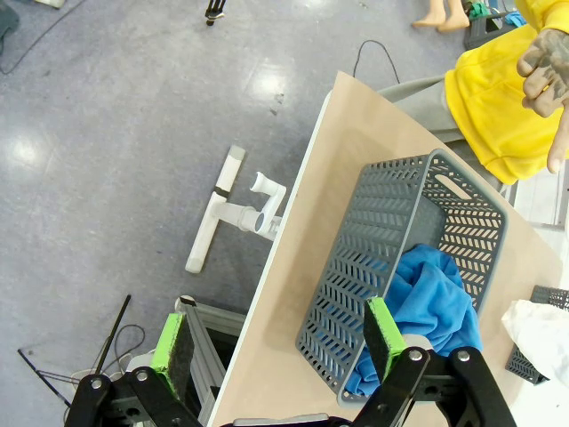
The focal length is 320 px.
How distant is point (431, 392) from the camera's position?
8.8cm

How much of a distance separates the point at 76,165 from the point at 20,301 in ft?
1.96

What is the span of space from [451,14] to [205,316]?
2.24 metres

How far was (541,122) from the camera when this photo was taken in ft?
1.63

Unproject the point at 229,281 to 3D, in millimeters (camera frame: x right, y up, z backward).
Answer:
(-220, -269, -1285)

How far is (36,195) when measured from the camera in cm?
94.5

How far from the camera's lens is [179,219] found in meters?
1.18

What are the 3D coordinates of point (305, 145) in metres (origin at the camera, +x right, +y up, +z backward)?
(0.093, 0.303, -1.360)

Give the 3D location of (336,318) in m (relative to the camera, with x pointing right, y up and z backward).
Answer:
(0.061, -0.118, -0.357)

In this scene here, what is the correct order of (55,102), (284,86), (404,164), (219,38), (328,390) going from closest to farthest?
(404,164), (328,390), (55,102), (219,38), (284,86)

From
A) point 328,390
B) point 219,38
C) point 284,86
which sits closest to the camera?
point 328,390

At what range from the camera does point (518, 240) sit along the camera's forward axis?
2.159ft

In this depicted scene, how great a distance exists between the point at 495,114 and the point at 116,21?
4.323 feet

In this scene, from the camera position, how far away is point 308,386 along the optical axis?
437mm

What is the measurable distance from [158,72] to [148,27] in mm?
209

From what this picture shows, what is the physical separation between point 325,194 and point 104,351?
0.98 m

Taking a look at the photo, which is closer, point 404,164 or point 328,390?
point 404,164

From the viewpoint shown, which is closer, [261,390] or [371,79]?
[261,390]

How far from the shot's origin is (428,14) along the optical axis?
59.72 inches

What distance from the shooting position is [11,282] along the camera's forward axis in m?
0.92

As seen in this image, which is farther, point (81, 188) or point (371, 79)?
point (371, 79)

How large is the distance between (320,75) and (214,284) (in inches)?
40.12

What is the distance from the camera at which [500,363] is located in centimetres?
71.9
